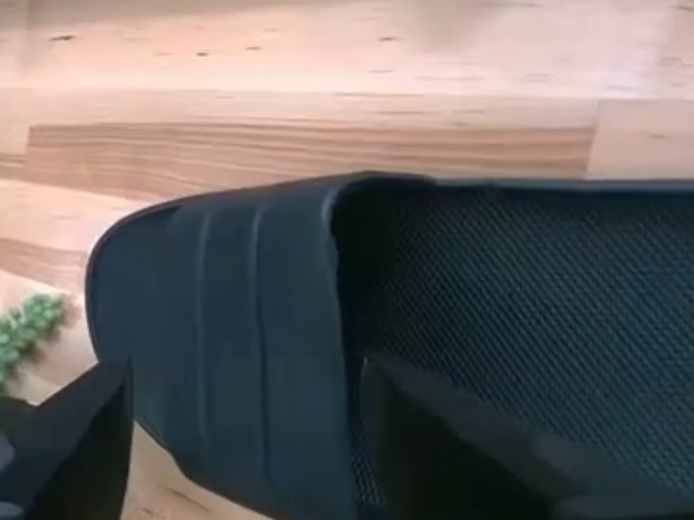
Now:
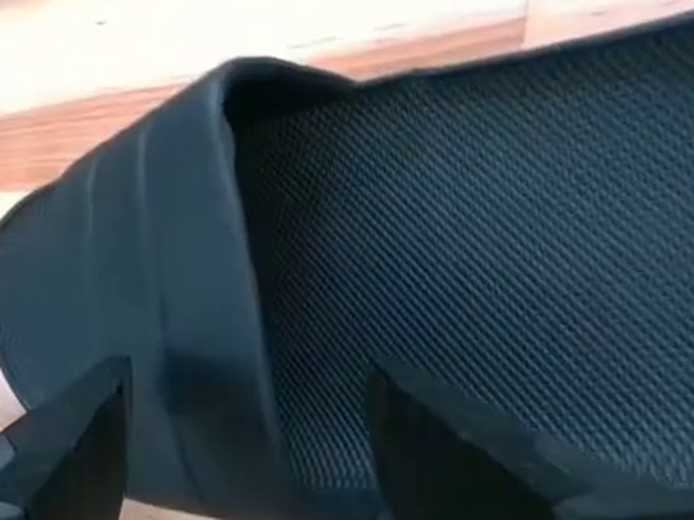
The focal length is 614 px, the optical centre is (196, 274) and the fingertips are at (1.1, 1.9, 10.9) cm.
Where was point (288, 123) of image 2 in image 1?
[377, 207]
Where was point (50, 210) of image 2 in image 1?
[158, 240]
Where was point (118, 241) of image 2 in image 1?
[228, 304]
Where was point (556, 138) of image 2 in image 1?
[604, 258]
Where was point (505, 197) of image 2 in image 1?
[559, 297]
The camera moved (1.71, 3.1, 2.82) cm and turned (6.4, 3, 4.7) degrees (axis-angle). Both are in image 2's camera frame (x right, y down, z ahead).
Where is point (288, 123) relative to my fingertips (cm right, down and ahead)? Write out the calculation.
Same point in image 1: (377, 207)
Lens distortion: small
Without the rotation = (377, 207) rotated by (-6.4, -3, -4.7) degrees = (338, 263)
Shift in y = 263 − 123 = 140 px
Pixels from centre = 263 − 274 = -11 px
Depth = (focal length × move down − pixels from centre × move ahead) ÷ shift = (614 × 3.1 − (-11) × 2.82) ÷ 140 = (1903.4 − (-31.02)) ÷ 140 = 1934.42 ÷ 140 = 13.8 cm
Right of the camera = (x − centre x) × depth ÷ focal length = (288 − 196) × 13.8 ÷ 614 = 2.1 cm
Down from the camera = (y − centre y) × depth ÷ focal length = (123 − 274) × 13.8 ÷ 614 = -3.4 cm
Offset = (right, down, depth) − fingertips = (2.1, -3.4, 13.8) − (1.1, 1.9, 10.9) = (1.0, -5.3, 2.9) cm
If I closed now, would that point be between the fingertips? no
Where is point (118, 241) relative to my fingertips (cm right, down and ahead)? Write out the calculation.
Same point in image 1: (228, 304)
Lens distortion: small
Without the rotation = (228, 304) rotated by (-6.4, -3, -4.7) degrees = (201, 372)
Shift in y = 372 − 241 = 131 px
Pixels from centre = 372 − 274 = 98 px
Depth = (focal length × move down − pixels from centre × move ahead) ÷ shift = (614 × 3.1 − 98 × 2.82) ÷ 131 = (1903.4 − 276.36) ÷ 131 = 1627.04 ÷ 131 = 12.4 cm
Right of the camera = (x − centre x) × depth ÷ focal length = (118 − 196) × 12.4 ÷ 614 = -1.6 cm
Down from the camera = (y − centre y) × depth ÷ focal length = (241 − 274) × 12.4 ÷ 614 = -0.7 cm
Offset = (right, down, depth) − fingertips = (-1.6, -0.7, 12.4) − (1.1, 1.9, 10.9) = (-2.7, -2.6, 1.5) cm
If I closed now, would that point be between the fingertips? no
